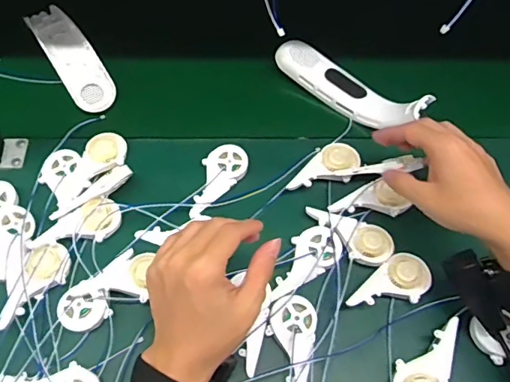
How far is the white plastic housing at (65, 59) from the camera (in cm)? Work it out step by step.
Endpoints: (43, 10), (104, 111)
Real size ~ 15.1 cm
Size in the image = sqrt((104 - 43)**2 + (111 - 10)**2) = 118 px
Focal length ~ 470 px
Distance = focal length * real size / size in the image = 470 * 15.1 / 118 = 60.1 cm
